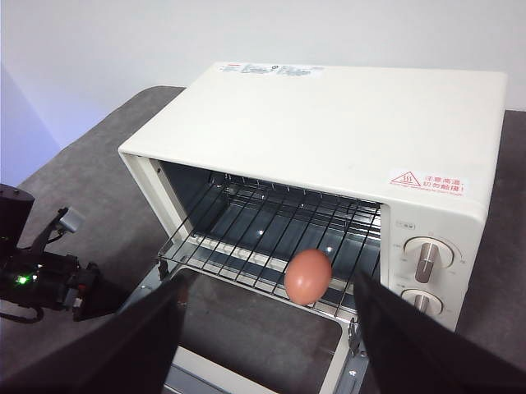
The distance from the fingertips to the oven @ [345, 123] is 261 millimetres.
